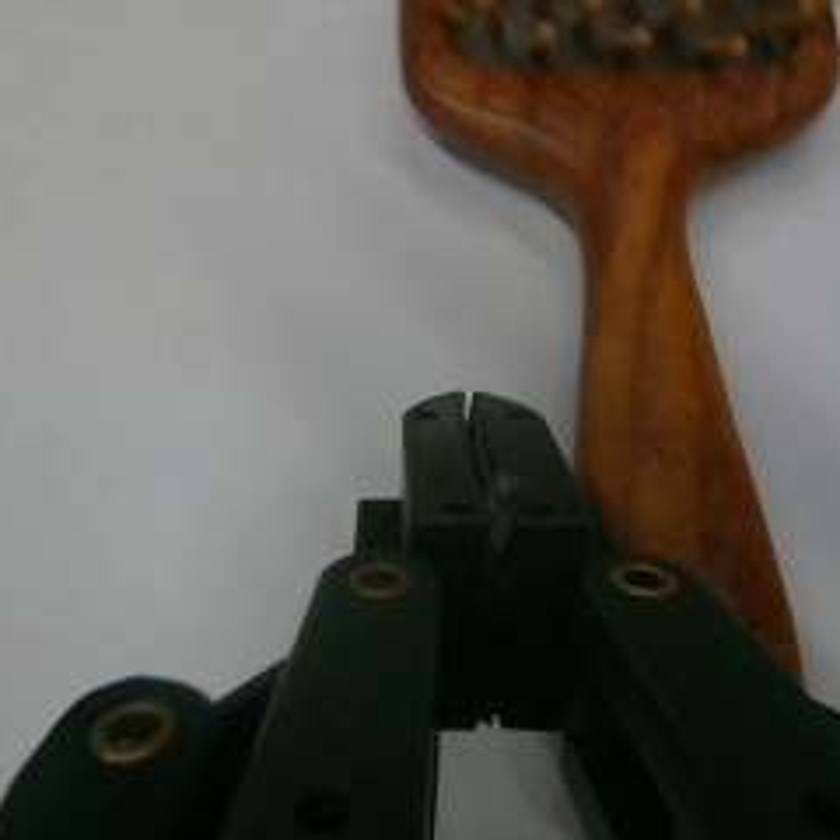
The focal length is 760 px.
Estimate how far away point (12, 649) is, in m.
0.11
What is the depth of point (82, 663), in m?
0.11
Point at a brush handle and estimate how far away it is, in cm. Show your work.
Location: (663, 463)
Edge pixels: (580, 433), (727, 400)
Span in pixels = sqrt((727 - 580)**2 + (433 - 400)**2) = 151 px
Physical span ~ 2.2 cm
Depth = focal length * physical span / span in pixels = 760 * 2.2 / 151 = 11.1 cm
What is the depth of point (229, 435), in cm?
12.7
